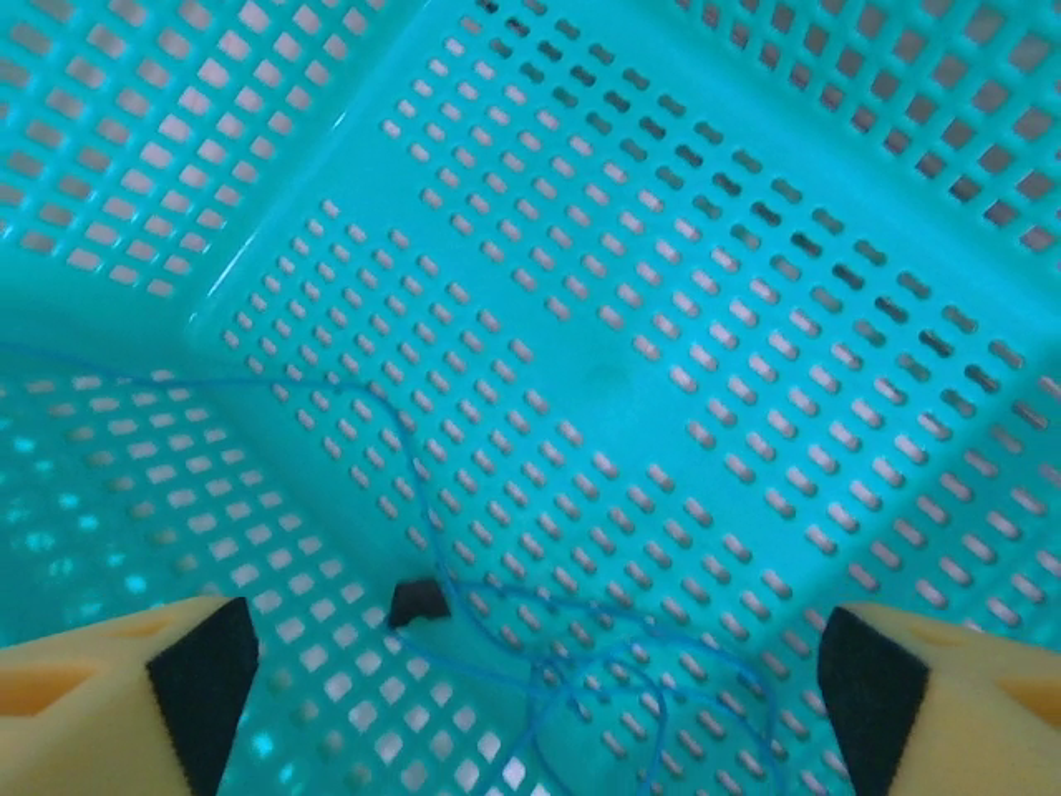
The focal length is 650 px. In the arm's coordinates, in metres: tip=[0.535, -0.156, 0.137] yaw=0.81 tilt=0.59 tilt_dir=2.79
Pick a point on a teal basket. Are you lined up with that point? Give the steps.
Teal basket: pixel (690, 274)
Spot straight below the gripper: (629, 530)
Offset right in the picture ≈ 0.019 m
Offset up in the picture ≈ 0.080 m
Picture right, in the arm's axes = (cos(yaw), sin(yaw)) = (cos(0.81), sin(0.81)) = (0.689, 0.724)
Picture up, in the arm's axes = (-sin(yaw), cos(yaw)) = (-0.724, 0.689)
Move = offset right * picture right + offset up * picture up = 0.019 * (0.689, 0.724) + 0.080 * (-0.724, 0.689) = (-0.045, 0.069) m
New position = tip + move = (0.535, -0.156) + (-0.045, 0.069) = (0.490, -0.087) m
Distance to move = sqrt((-0.045)^2 + 0.069^2) = 0.082 m
Lined up (within 0.02 m)? 0.082 >= 0.02, so no
